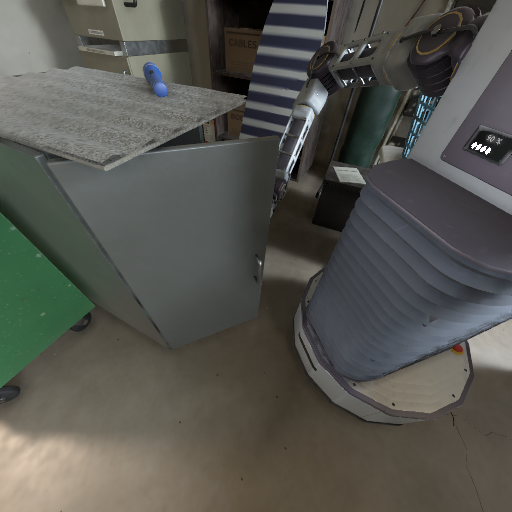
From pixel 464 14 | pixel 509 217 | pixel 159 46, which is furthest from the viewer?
pixel 159 46

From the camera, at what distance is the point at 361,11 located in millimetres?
1422

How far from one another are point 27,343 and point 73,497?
0.49 metres

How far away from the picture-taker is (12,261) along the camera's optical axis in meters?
0.61

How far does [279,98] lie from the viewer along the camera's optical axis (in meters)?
1.37

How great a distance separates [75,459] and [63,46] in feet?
10.57

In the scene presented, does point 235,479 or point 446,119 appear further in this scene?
point 235,479

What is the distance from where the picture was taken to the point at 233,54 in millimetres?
1610

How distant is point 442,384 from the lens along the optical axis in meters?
0.66

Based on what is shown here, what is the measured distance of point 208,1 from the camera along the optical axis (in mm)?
1425

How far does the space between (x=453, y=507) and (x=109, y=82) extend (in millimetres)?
1618

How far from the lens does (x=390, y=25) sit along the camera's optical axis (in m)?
1.41

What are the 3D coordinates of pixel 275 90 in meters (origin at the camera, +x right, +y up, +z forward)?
(0.125, 1.059, 1.369)

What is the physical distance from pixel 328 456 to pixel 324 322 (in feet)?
1.57

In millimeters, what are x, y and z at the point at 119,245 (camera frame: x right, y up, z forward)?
(-288, 22, 451)

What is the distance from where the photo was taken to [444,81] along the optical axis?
428mm

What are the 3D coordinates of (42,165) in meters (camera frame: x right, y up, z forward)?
(-0.322, 0.136, 0.322)

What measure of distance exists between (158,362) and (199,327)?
247 millimetres

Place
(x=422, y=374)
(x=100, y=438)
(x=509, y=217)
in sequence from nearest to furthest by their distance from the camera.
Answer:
1. (x=509, y=217)
2. (x=422, y=374)
3. (x=100, y=438)

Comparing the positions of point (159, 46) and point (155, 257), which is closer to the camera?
point (155, 257)

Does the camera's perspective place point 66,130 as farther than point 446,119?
No

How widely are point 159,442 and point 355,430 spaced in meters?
0.69

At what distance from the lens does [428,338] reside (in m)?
0.41
